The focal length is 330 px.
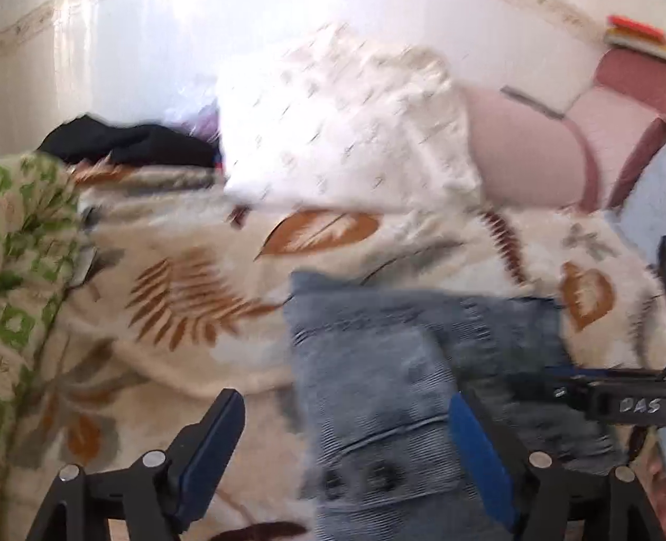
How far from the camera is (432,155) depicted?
42.5cm

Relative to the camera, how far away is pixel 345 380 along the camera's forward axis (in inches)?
6.72

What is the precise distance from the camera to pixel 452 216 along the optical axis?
1.511 ft

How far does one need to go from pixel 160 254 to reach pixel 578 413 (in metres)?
0.423

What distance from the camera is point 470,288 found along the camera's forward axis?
33.1cm

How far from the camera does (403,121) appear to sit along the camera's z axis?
0.411 metres

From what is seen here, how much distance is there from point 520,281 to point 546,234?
195mm

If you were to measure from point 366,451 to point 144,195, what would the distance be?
45.0 cm

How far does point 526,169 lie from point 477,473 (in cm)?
64.3

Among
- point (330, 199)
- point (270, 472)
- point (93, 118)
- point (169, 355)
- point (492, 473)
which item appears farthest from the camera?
point (93, 118)

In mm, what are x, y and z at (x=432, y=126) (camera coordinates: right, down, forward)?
(148, -223, 448)

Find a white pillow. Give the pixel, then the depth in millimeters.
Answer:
(345,128), 403 millimeters

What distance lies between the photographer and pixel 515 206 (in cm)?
56.1

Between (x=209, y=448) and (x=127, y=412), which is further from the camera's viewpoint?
(x=127, y=412)

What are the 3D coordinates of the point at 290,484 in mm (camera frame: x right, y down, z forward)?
(-27, 127, 163)

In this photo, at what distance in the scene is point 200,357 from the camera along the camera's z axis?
0.765 feet

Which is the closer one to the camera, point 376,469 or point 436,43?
point 376,469

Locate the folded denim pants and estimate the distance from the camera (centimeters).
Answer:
(404, 397), 15.9 centimeters

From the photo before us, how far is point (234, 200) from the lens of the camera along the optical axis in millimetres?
446
